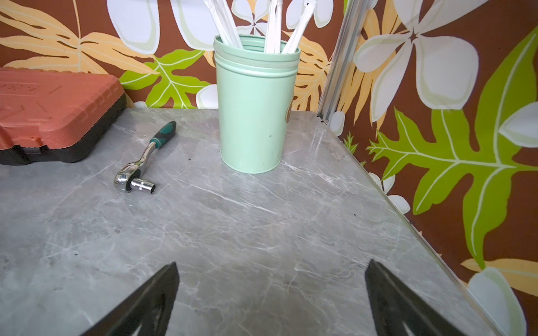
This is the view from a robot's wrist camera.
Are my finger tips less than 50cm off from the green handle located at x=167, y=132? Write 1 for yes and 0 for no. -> 1
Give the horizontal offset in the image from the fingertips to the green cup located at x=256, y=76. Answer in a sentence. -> The horizontal offset in the image from the tool tip to the green cup located at x=256, y=76 is 1.4cm left.
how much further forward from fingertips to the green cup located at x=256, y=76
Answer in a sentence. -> Along the tool axis, the green cup located at x=256, y=76 sits beyond the tool tip by 16.3cm.
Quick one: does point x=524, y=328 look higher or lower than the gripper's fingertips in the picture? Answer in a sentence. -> Point x=524, y=328 is lower in the picture.
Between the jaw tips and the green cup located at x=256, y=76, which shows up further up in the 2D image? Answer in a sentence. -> The green cup located at x=256, y=76 is further up in the 2D image.
